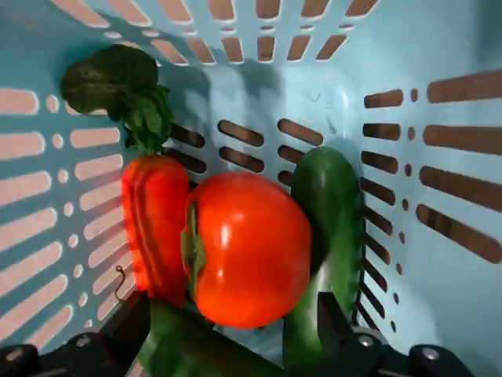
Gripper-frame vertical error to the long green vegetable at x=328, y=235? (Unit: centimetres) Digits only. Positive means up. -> 2.4
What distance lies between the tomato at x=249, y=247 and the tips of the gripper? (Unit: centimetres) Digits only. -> 2.8
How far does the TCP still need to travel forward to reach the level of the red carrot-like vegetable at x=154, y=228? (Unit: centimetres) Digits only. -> 3.4
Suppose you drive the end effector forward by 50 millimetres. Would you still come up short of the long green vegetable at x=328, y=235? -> No.
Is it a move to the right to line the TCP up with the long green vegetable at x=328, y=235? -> Yes.
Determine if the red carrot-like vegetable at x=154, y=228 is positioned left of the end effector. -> Yes.
